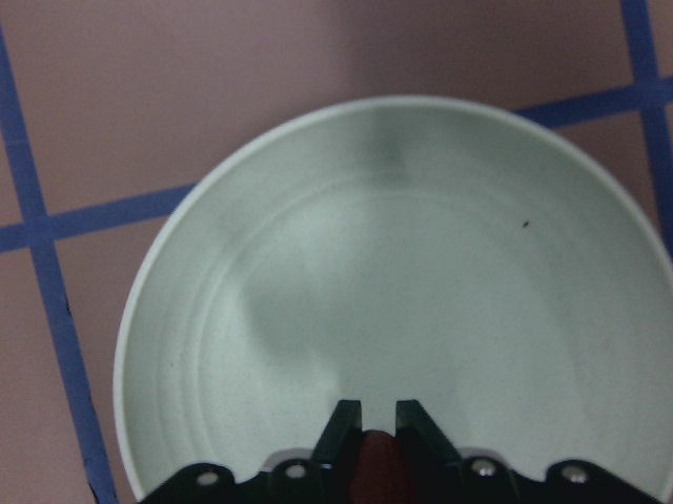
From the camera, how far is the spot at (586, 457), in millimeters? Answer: 187
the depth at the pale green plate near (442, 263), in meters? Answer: 0.185
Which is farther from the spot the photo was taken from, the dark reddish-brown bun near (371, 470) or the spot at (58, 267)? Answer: spot at (58, 267)
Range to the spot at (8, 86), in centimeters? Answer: 18.5
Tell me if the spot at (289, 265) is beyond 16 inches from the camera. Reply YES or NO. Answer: NO.
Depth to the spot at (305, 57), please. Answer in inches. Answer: 7.2
